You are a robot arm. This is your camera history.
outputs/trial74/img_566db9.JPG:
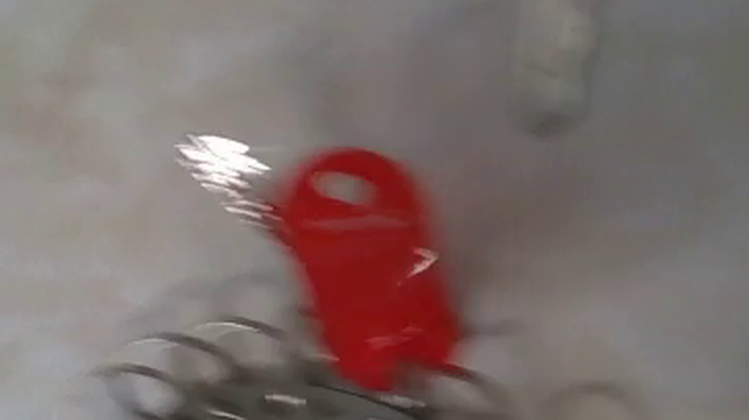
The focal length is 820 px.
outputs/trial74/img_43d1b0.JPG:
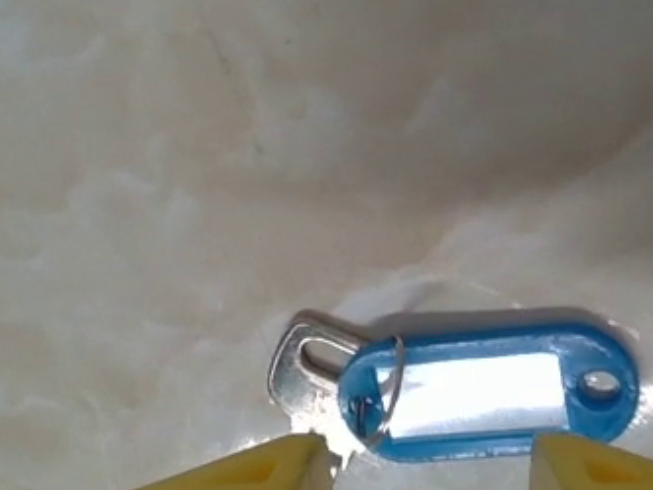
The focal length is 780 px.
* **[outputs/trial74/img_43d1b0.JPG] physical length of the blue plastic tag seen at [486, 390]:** 5.0 centimeters.
